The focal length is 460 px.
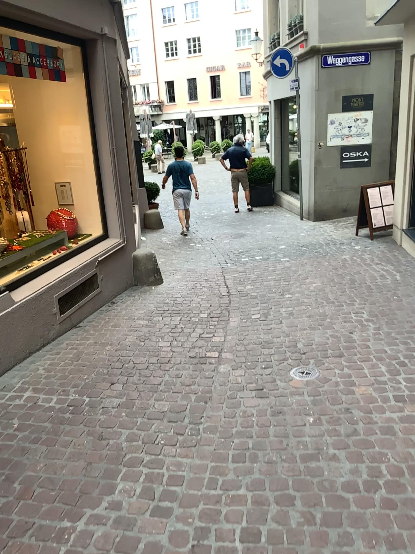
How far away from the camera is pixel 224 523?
2.01 m

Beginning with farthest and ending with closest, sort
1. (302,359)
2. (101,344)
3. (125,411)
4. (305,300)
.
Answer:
(305,300) → (101,344) → (302,359) → (125,411)

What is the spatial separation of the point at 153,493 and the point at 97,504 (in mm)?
263

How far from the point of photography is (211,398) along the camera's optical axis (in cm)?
306

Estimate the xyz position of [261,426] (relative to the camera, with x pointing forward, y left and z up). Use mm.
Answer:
(2703, -322, -910)

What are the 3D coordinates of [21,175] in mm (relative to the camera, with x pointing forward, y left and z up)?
(4715, 1891, 976)

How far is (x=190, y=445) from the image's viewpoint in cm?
256

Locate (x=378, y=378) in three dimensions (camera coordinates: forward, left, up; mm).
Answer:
(3129, -1165, -731)

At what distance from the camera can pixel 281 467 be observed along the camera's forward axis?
2.33 metres

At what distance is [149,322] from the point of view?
448 cm

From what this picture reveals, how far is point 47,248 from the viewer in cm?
460

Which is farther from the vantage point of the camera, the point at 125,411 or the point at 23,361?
the point at 23,361

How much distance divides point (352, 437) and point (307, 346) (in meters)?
1.27

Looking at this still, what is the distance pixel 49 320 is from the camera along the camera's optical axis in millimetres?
3949

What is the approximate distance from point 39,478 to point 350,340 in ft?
8.42

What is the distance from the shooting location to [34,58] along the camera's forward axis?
393cm

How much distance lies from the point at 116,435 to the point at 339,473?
124 cm

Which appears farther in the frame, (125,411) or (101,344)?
(101,344)

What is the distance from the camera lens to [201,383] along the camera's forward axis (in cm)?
327

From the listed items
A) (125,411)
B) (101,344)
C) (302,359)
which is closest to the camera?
(125,411)

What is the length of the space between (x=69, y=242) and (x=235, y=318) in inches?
76.4

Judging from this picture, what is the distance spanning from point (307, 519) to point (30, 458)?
4.82 ft
